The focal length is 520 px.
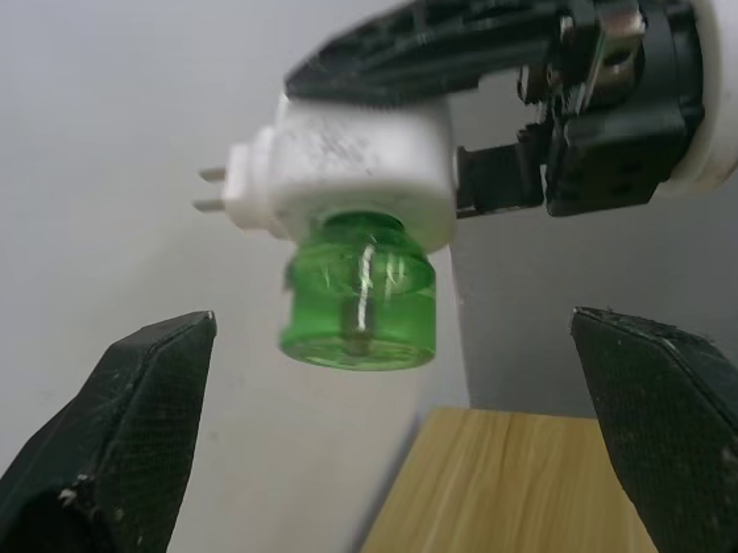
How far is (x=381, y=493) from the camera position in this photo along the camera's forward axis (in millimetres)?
461

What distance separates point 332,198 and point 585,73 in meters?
0.064

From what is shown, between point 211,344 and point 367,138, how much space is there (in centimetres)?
5.4

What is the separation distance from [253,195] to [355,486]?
13.96 inches

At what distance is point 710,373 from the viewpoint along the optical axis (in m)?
0.070

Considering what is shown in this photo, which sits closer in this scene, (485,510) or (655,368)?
(655,368)

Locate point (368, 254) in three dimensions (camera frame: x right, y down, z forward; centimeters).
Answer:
(0.0, -0.5, 11.4)

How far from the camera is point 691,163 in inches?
5.13

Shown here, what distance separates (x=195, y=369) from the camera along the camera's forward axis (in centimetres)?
9.0

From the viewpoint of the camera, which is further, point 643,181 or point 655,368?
point 643,181

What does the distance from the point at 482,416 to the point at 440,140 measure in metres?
0.476

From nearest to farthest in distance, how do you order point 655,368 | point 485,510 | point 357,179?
1. point 655,368
2. point 357,179
3. point 485,510

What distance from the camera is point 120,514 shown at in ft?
0.200

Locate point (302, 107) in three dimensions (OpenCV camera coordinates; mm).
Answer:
(-15, -38, 116)

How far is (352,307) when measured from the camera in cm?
11.3

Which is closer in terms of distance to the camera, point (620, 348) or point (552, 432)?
point (620, 348)

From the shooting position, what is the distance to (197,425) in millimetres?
89

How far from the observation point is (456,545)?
400 millimetres

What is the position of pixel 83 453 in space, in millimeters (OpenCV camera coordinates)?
(-33, 21, 59)

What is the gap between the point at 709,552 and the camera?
0.065m

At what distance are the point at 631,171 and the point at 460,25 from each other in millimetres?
57

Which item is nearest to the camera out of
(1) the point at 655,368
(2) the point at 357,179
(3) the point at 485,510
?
(1) the point at 655,368

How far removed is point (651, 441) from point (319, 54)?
101mm
